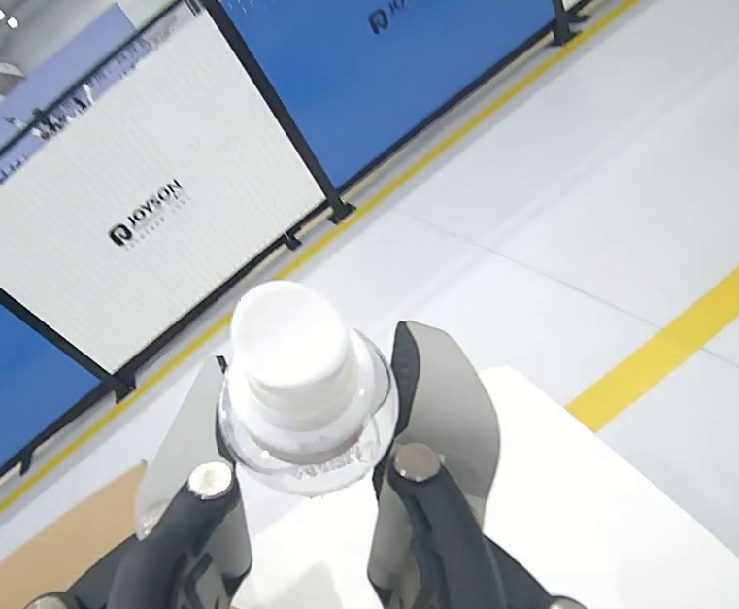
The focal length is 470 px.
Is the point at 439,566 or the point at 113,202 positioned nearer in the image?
the point at 439,566

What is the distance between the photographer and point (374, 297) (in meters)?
1.883

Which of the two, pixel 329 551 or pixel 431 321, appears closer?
pixel 329 551

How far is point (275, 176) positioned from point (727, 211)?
5.960ft

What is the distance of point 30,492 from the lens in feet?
6.934

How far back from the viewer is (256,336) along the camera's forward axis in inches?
3.15

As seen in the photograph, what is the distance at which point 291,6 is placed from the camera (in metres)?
2.104

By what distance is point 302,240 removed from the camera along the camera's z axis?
2576mm

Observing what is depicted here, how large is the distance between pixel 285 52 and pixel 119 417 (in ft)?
6.246

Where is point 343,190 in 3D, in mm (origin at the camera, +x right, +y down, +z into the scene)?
(-154, -574, 2549)

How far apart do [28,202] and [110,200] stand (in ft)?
1.088

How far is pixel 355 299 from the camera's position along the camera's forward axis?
1.935m

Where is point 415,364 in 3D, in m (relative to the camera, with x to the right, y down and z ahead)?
(0.010, 0.015, 0.109)

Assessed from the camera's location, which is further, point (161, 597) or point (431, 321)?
point (431, 321)

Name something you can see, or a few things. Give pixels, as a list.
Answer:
- clear bottle [292,343]

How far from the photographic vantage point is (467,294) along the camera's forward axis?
1633 millimetres

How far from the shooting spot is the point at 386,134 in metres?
2.531

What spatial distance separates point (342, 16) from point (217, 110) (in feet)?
2.379
